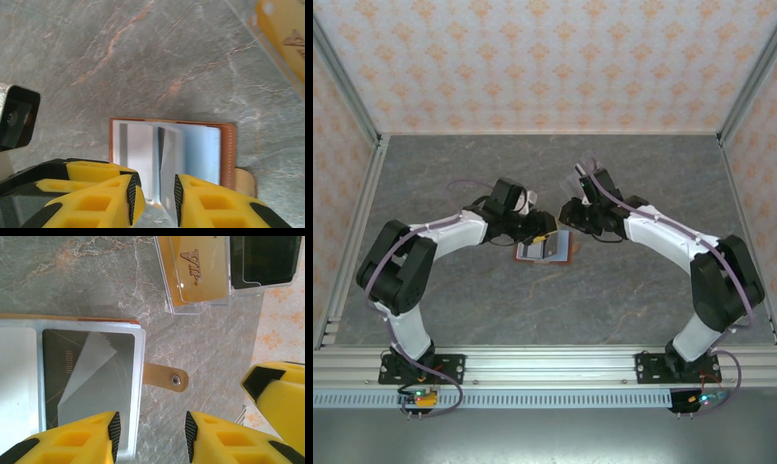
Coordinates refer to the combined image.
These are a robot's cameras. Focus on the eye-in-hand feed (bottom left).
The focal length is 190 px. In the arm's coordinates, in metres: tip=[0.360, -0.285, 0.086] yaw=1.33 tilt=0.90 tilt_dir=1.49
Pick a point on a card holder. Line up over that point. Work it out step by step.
Card holder: at (91, 373)
Where the gripper would land: (95, 388)
Error right in the picture: about 0.001 m
Error up in the picture: about 0.009 m
Picture right, in the arm's axes = (cos(yaw), sin(yaw)) = (cos(1.33), sin(1.33)) = (0.238, 0.971)
Picture up, in the arm's axes = (-sin(yaw), cos(yaw)) = (-0.971, 0.238)
Move = error right * picture right + error up * picture up = 0.001 * (0.238, 0.971) + 0.009 * (-0.971, 0.238) = (-0.009, 0.003) m
New position = tip + move = (0.360, -0.285) + (-0.009, 0.003) = (0.351, -0.282) m
Length of the move = sqrt((-0.009)^2 + 0.003^2) = 0.009 m
Lined up before the move (within 0.02 m)? 0.009 < 0.02, so yes
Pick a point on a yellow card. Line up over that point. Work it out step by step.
Yellow card: at (202, 264)
Where the gripper would land: (95, 388)
Error right in the picture: about 0.118 m
Error up in the picture: about 0.081 m
Picture right, in the arm's axes = (cos(yaw), sin(yaw)) = (cos(1.33), sin(1.33)) = (0.238, 0.971)
Picture up, in the arm's axes = (-sin(yaw), cos(yaw)) = (-0.971, 0.238)
Move = error right * picture right + error up * picture up = 0.118 * (0.238, 0.971) + 0.081 * (-0.971, 0.238) = (-0.051, 0.134) m
New position = tip + move = (0.360, -0.285) + (-0.051, 0.134) = (0.309, -0.151) m
Length of the move = sqrt((-0.051)^2 + 0.134^2) = 0.143 m
Lined up before the move (within 0.02 m)? 0.143 >= 0.02, so no
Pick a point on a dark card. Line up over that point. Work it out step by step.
Dark card: at (267, 255)
Where the gripper would land: (95, 388)
Error right in the picture: about 0.163 m
Error up in the picture: about 0.090 m
Picture right, in the arm's axes = (cos(yaw), sin(yaw)) = (cos(1.33), sin(1.33)) = (0.238, 0.971)
Picture up, in the arm's axes = (-sin(yaw), cos(yaw)) = (-0.971, 0.238)
Move = error right * picture right + error up * picture up = 0.163 * (0.238, 0.971) + 0.090 * (-0.971, 0.238) = (-0.049, 0.180) m
New position = tip + move = (0.360, -0.285) + (-0.049, 0.180) = (0.311, -0.105) m
Length of the move = sqrt((-0.049)^2 + 0.180^2) = 0.187 m
Lined up before the move (within 0.02 m)? 0.187 >= 0.02, so no
